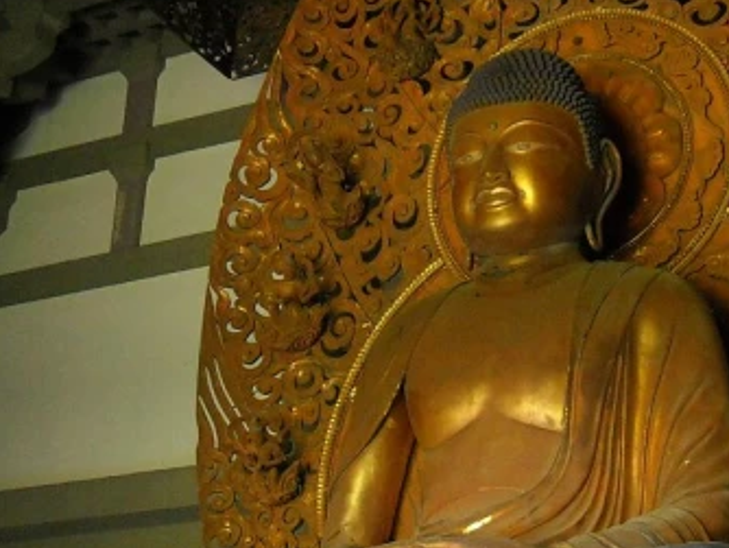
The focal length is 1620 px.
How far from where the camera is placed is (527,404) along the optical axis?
3325 mm

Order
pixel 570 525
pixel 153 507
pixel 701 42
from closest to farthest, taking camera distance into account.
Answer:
pixel 570 525
pixel 701 42
pixel 153 507

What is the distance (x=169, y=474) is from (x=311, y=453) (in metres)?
1.25

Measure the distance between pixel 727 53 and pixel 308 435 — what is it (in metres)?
1.31

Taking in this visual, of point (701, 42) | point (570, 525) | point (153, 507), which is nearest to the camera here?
point (570, 525)

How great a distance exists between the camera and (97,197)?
572 cm

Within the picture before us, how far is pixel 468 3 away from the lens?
408cm

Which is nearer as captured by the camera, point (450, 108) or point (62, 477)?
point (450, 108)

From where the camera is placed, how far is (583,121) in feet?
11.9

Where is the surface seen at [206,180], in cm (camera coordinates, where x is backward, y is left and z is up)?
(-544, 52, 31)

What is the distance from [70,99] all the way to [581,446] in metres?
3.29

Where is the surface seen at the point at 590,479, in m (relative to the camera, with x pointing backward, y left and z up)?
(-3.19, -0.45, -0.41)

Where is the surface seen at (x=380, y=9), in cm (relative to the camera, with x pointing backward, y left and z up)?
(-409, -4, 66)

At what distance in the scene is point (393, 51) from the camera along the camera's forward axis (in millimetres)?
4061

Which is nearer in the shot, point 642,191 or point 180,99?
point 642,191

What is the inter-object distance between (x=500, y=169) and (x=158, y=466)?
1.94 metres

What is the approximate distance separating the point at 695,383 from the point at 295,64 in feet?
4.81

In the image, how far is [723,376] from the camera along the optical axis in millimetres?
3208

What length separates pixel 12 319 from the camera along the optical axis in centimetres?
570

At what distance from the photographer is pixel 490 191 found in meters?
3.60

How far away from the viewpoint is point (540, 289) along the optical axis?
11.5ft

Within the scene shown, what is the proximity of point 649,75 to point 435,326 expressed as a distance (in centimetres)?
80
